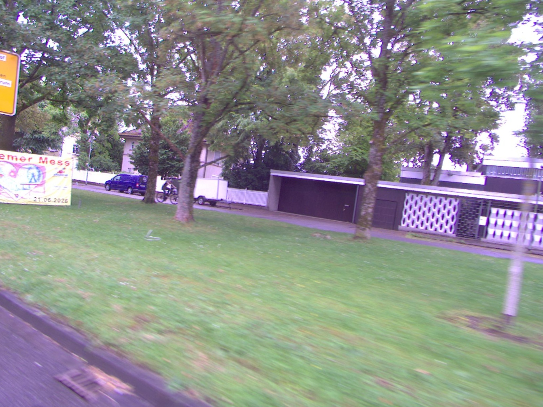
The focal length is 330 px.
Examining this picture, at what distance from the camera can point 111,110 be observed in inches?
423

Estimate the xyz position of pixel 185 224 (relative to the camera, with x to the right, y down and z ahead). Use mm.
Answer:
(-2843, 664, 10883)

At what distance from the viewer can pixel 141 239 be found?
778 centimetres

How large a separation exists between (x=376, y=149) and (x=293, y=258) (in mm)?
6314

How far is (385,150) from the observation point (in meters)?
12.0

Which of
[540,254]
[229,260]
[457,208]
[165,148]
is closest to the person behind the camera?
[229,260]

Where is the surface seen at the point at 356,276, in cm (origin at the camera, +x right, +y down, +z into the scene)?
(162, 134, 646)

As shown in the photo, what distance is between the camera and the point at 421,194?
1054 inches

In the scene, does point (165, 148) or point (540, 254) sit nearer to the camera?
point (540, 254)

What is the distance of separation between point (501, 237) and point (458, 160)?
880 cm

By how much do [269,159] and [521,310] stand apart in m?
27.0

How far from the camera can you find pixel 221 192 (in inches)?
1023

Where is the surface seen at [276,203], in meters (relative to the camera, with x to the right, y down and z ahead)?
(0.45, 0.01, 30.30)

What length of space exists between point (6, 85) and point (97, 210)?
492 cm

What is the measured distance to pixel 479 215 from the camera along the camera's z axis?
22.5 meters

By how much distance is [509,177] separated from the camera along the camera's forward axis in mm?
26908

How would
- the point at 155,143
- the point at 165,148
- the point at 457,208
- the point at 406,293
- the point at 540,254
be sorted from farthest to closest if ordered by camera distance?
the point at 165,148 > the point at 457,208 > the point at 540,254 > the point at 155,143 > the point at 406,293

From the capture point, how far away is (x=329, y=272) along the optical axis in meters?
6.50

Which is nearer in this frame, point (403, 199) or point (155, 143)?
point (155, 143)

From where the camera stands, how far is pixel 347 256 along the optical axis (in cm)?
887

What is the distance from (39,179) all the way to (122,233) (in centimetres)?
626

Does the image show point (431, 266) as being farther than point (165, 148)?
No

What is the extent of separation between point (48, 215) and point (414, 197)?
90.8 ft
